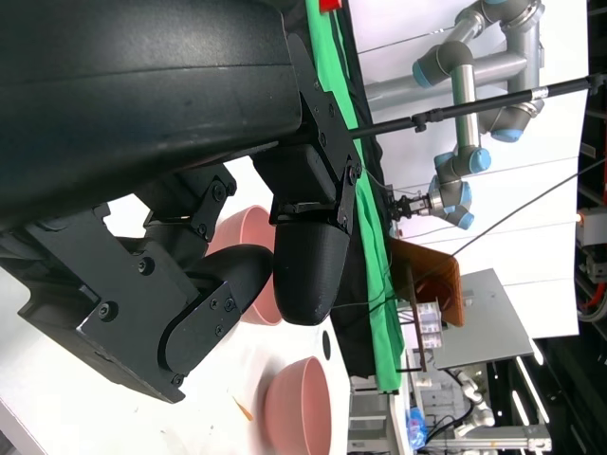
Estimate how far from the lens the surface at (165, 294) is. The camera is 0.10 m from the surface at (165, 294).
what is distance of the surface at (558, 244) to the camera 2.20 m, roughly.
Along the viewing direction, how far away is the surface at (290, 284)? Somewhere near 0.15 m.
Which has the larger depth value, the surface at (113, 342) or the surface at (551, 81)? The more distant is the surface at (551, 81).
